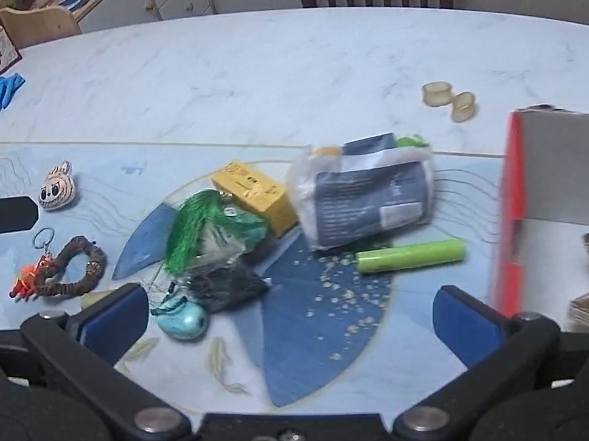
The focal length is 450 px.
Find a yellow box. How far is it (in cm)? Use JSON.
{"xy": [254, 189], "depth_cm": 37.9}
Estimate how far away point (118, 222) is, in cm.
43.2
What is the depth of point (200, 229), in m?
0.344
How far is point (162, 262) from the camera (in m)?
0.385
